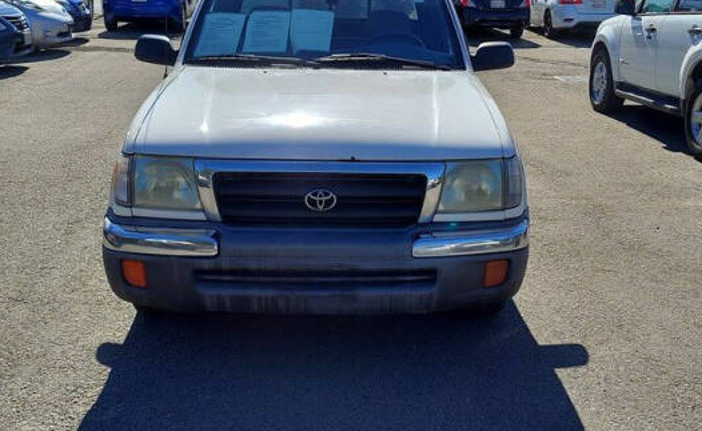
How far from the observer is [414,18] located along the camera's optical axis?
190 inches

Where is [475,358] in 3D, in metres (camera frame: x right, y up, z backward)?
(0.56, -0.64, -3.83)

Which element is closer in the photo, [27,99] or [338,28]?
[338,28]

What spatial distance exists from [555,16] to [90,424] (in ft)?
56.6

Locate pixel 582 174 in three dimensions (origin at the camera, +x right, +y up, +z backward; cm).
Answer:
(197, 36, -722)

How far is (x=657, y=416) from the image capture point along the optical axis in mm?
3387

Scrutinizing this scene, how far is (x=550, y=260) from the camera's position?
5.09 m

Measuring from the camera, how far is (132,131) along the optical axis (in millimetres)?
3516

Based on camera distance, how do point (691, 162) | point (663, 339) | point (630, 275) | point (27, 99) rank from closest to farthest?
point (663, 339), point (630, 275), point (691, 162), point (27, 99)

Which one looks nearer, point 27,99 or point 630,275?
point 630,275

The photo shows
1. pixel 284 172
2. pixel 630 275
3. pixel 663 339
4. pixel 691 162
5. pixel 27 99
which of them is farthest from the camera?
pixel 27 99

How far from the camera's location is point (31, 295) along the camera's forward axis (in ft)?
14.2

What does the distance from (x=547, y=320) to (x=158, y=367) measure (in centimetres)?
192

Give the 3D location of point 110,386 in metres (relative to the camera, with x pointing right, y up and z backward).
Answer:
(-1.00, -0.71, -3.46)

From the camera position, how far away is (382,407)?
3384 millimetres

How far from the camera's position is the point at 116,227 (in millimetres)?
3405

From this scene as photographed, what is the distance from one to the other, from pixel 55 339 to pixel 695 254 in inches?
150

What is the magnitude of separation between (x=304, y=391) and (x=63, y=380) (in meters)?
1.01

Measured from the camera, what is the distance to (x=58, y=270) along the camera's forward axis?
185 inches

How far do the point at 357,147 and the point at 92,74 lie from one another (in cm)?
1006

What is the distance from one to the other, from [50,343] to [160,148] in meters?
1.14

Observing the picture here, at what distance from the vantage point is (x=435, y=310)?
344 centimetres

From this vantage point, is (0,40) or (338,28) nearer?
(338,28)
